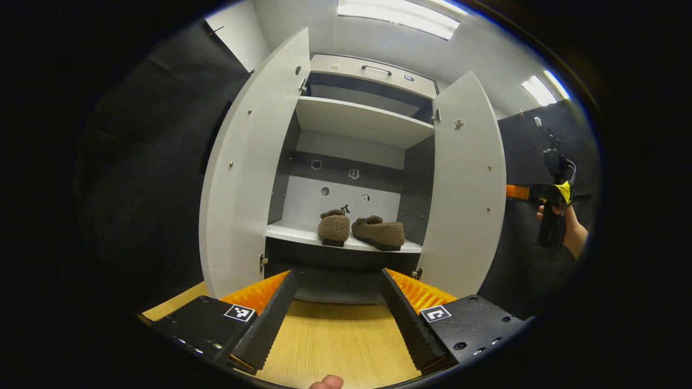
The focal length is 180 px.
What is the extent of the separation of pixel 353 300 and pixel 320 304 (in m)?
0.226

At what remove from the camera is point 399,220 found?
2.453 ft

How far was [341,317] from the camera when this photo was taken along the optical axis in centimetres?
54.0

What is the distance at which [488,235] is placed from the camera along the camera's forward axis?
0.252 meters

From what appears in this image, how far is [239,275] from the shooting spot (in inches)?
10.01

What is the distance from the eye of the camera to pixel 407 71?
49.2cm

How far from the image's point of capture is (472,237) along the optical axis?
0.299 metres

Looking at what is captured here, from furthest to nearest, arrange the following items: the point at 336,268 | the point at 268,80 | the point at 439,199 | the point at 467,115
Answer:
1. the point at 336,268
2. the point at 439,199
3. the point at 467,115
4. the point at 268,80

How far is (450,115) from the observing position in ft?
1.319

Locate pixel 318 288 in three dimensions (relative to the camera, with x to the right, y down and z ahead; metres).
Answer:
(-0.097, 0.375, 0.537)

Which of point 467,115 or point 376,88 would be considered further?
point 376,88

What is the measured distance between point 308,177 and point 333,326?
70.8 centimetres

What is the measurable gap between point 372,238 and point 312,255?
380 millimetres

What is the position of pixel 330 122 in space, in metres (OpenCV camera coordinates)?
(-0.059, -0.328, 0.622)

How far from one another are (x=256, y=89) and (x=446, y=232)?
55.1 centimetres

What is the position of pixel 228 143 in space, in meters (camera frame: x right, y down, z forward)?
(-0.153, -0.079, 0.181)

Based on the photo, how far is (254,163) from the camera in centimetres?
28.5

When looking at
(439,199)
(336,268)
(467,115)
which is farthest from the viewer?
(336,268)

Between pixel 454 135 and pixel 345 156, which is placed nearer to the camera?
pixel 454 135

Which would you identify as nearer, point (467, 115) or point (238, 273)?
point (238, 273)

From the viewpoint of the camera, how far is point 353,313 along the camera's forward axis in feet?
1.905

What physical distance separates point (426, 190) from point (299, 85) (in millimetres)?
566

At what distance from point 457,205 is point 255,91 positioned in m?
0.509
